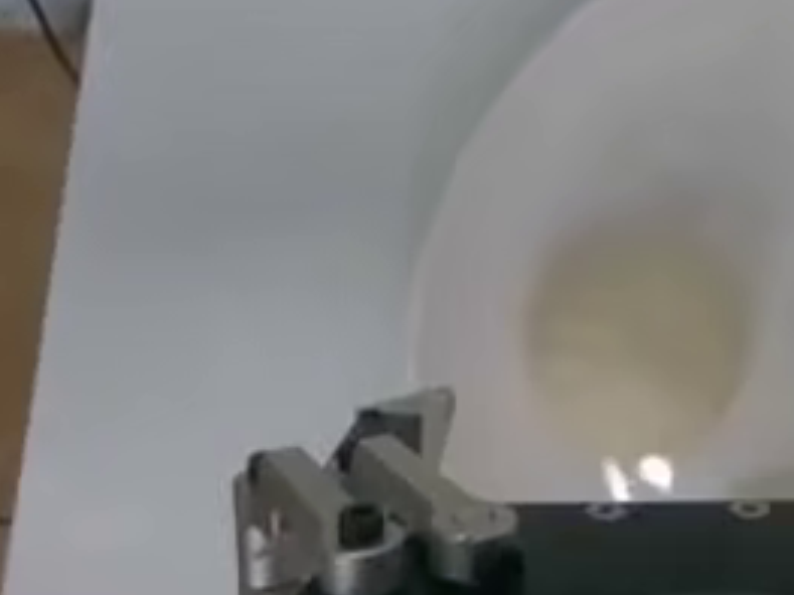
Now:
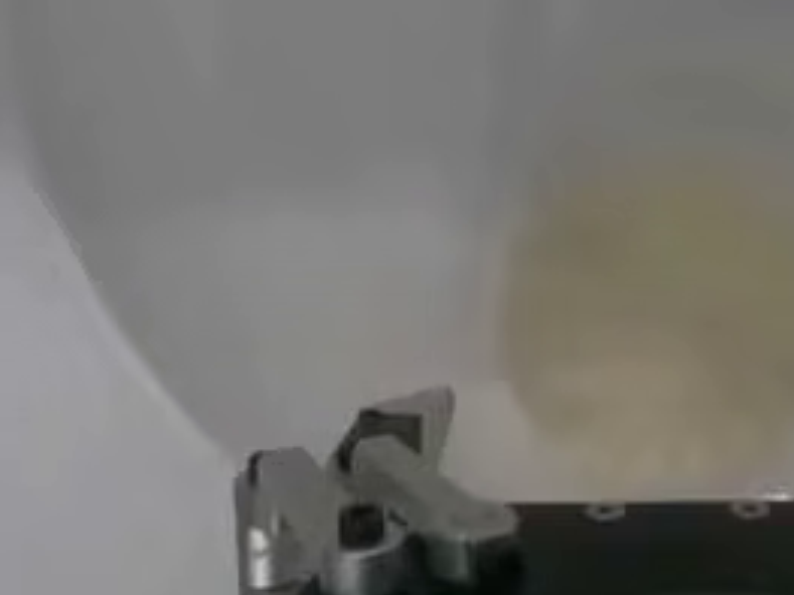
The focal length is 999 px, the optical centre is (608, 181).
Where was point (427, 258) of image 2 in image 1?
hidden
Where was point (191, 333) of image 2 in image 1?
hidden
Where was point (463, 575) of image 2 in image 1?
on the gripper
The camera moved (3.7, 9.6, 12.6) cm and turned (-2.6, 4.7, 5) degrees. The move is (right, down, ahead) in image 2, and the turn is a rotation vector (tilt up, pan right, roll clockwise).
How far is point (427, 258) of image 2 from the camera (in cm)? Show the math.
Same point in image 1: hidden, so can't triangulate
Depth ≈ 24.3 cm
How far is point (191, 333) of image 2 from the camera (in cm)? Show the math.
Same point in image 1: hidden, so can't triangulate
Depth ≈ 23.2 cm
